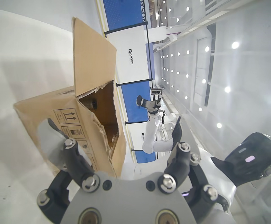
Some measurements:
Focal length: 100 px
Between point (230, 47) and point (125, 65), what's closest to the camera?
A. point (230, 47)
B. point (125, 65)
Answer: B
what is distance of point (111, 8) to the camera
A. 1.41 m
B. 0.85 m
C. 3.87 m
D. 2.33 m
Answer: D
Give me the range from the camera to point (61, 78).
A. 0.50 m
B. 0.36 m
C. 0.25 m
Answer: B
